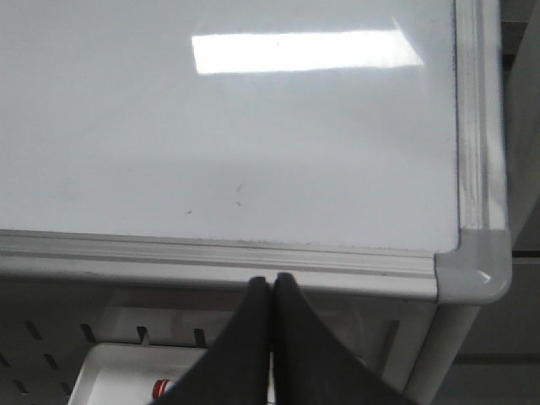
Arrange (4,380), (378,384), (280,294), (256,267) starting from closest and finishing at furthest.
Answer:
(378,384)
(280,294)
(256,267)
(4,380)

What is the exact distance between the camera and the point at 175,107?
0.194 m

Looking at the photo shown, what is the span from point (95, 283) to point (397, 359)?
0.678 feet

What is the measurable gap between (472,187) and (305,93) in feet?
0.279

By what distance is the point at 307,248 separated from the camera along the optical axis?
7.08 inches

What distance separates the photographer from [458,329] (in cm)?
23.3

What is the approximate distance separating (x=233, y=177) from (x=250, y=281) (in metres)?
0.084

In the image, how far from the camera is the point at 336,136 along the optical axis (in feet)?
0.621

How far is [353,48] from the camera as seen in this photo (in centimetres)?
19.7

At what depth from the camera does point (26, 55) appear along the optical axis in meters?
0.198

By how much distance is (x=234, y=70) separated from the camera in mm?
196

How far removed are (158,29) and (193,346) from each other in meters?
0.226

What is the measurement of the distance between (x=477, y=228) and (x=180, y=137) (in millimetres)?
137

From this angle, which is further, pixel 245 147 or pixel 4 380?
pixel 4 380

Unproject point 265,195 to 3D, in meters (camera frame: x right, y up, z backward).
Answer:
(-0.004, -0.001, -0.185)

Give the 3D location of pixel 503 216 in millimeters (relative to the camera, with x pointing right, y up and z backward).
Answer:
(99, -10, -179)

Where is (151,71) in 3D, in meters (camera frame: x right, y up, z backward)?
(-0.058, 0.058, -0.197)

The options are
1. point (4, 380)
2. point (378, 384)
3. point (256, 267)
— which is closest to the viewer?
point (378, 384)

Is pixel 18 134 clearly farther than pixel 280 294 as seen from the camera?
Yes

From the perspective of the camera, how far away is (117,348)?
0.308 meters

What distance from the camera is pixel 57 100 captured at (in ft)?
0.640

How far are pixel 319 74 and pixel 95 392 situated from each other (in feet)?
0.852
